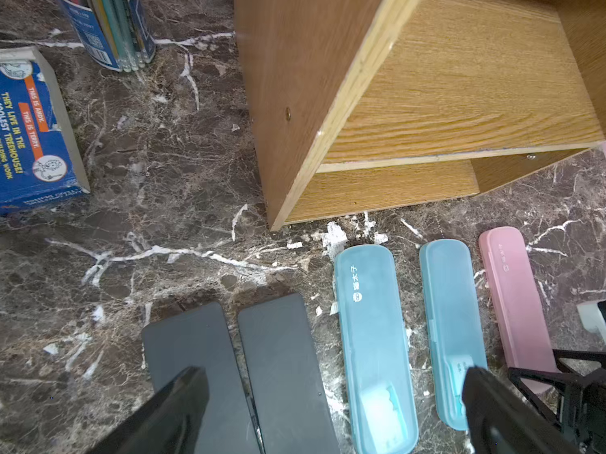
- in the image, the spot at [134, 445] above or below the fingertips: below
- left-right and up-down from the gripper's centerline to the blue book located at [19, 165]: left by 27 cm; up by 3 cm
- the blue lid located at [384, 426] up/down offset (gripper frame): down by 22 cm
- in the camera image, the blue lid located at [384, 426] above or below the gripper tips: below
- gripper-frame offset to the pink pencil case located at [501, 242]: right by 25 cm; down by 12 cm; forward by 29 cm
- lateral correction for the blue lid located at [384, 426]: right
